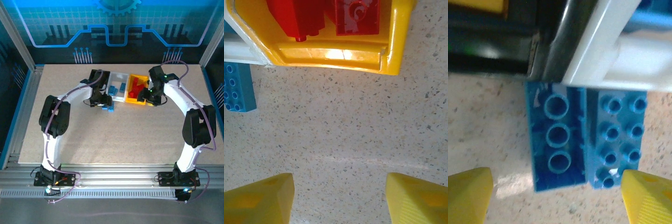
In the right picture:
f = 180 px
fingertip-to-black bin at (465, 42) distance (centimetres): 7.3
